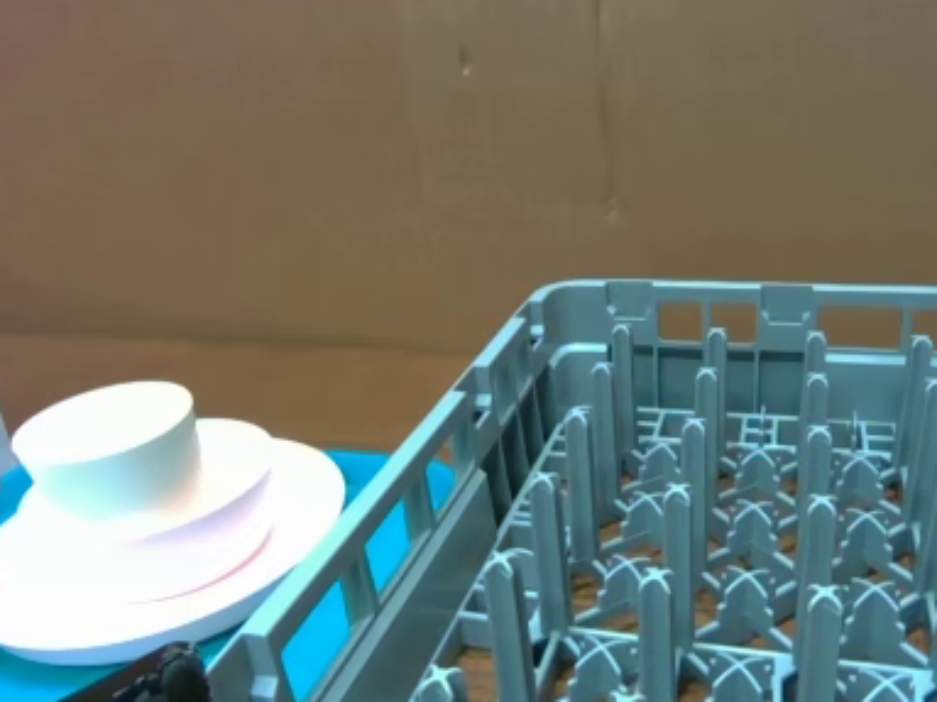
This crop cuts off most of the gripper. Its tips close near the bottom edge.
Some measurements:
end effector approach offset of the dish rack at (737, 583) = 19 cm.
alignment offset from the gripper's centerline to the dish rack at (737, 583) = Right 6 cm and down 13 cm.
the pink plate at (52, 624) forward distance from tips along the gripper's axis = 21 cm.
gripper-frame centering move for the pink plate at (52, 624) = Left 24 cm and down 17 cm.
